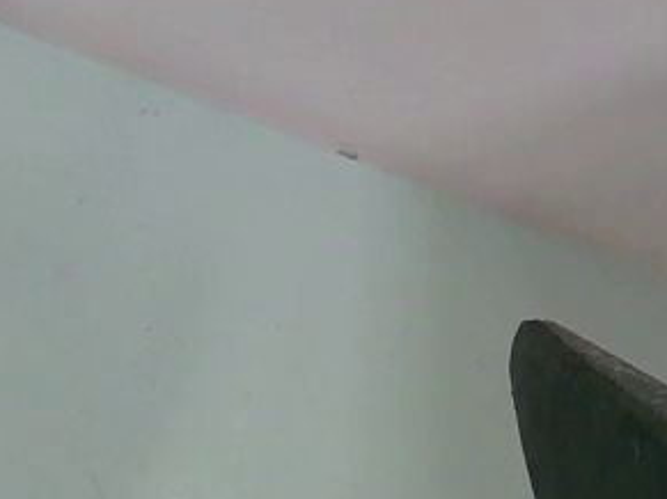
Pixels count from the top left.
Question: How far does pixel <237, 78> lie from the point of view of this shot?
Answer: About 30.0 inches

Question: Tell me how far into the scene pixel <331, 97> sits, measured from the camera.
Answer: About 30.2 inches

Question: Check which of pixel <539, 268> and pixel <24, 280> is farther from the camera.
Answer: Pixel <539, 268>

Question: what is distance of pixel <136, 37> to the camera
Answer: About 29.4 inches

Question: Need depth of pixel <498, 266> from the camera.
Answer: About 29.7 inches

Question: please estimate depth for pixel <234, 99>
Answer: About 30.4 inches

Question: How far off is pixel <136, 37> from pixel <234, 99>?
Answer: About 3.6 inches

